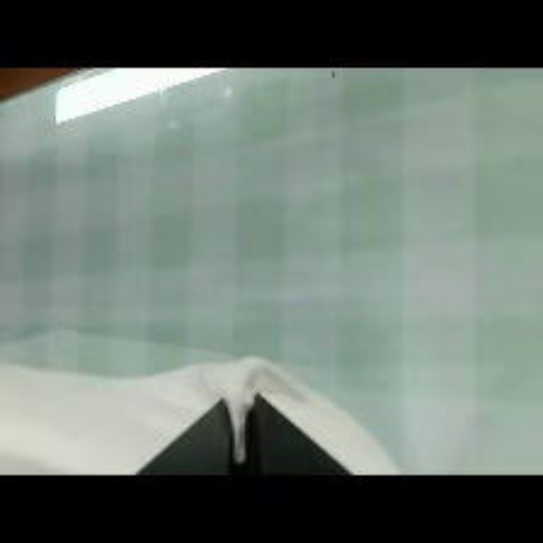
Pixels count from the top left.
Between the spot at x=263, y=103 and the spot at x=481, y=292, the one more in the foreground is the spot at x=481, y=292.
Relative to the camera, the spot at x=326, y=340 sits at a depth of 347mm.
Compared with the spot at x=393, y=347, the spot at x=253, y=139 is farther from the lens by 69mm.
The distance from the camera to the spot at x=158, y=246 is 431mm.
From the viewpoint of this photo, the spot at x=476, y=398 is 295mm away.
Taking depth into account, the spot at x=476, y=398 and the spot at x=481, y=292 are 57mm apart.
